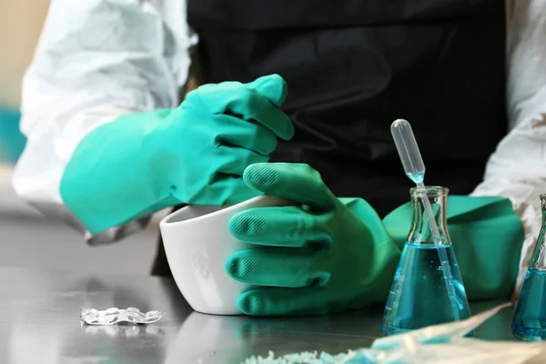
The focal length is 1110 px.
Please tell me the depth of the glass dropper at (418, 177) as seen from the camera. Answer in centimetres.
It's roughly 84.7 centimetres from the lens.
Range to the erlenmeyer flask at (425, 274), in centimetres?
81.6 centimetres.
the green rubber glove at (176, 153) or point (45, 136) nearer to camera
The green rubber glove at (176, 153), by the look of it.
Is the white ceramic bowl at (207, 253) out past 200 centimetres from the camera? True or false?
false
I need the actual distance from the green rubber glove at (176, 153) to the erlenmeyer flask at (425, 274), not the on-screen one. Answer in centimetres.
Straight line: 27.6 centimetres.
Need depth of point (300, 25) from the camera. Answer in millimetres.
About 1226 millimetres.
